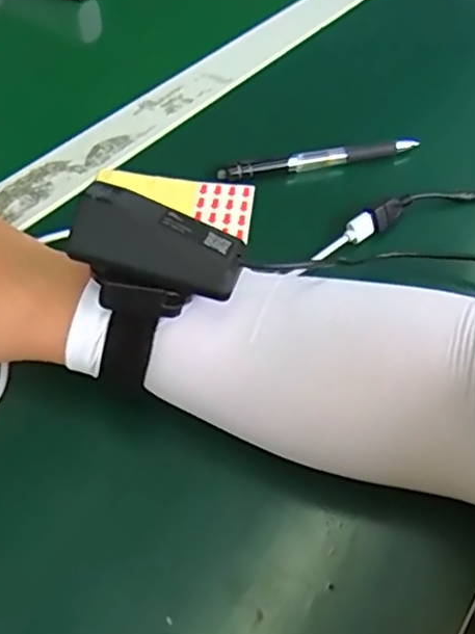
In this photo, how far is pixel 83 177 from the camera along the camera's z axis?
0.407 m

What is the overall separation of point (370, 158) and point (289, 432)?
214 millimetres

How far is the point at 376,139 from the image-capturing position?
0.608m

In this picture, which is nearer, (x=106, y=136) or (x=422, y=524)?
(x=422, y=524)

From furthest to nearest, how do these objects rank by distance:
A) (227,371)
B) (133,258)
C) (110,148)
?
1. (110,148)
2. (227,371)
3. (133,258)

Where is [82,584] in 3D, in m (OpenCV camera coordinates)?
(-0.068, 0.117, 0.320)

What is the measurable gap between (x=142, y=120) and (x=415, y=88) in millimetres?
255

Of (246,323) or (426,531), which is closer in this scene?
(246,323)

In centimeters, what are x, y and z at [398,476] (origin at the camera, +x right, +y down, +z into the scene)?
(7.1, 6.8, 29.1)

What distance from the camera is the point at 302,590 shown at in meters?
0.286

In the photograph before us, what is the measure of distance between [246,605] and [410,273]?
196 mm

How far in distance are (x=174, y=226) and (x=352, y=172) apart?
0.202 meters

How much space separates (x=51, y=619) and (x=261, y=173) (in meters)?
0.262

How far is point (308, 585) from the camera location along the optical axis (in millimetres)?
287

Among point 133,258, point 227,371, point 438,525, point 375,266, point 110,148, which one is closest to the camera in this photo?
point 133,258

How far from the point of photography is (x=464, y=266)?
36.8cm

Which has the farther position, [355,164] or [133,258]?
[355,164]

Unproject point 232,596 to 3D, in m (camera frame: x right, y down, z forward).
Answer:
(-0.001, 0.111, 0.285)

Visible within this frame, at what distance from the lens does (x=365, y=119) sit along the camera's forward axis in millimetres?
597

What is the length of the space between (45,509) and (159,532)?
5.4cm

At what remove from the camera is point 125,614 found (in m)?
0.317

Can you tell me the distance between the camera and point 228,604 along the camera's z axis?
0.929 feet

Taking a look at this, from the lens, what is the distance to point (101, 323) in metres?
0.285
